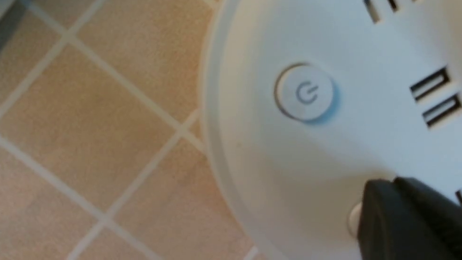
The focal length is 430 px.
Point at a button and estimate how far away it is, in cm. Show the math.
Location: (304, 84)
Edge pixels: (276, 83), (331, 102)
Size in pixels = √((331 - 276)² + (102 - 83)²) = 58 px
True size ≈ 1.6 cm
Distance from the camera = focal length × true size / size in pixels = 430 × 1.6 / 58 = 11.9 cm
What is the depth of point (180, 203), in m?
0.14
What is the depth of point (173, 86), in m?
0.14
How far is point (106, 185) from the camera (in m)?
0.14
